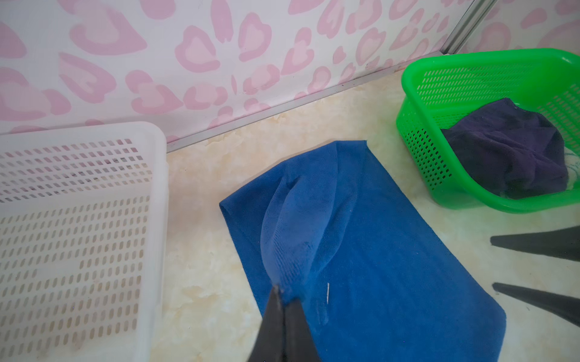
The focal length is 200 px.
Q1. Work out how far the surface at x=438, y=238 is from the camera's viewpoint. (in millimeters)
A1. About 317 millimeters.

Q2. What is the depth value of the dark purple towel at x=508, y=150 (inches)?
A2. It's 9.7 inches away.

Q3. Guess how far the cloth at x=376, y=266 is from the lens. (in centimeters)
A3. The cloth at x=376, y=266 sits about 29.6 centimeters away.

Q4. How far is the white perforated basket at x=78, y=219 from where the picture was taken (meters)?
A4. The camera is 0.299 meters from the white perforated basket at x=78, y=219.

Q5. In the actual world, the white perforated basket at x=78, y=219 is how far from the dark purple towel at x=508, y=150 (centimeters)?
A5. Approximately 58.6 centimeters.

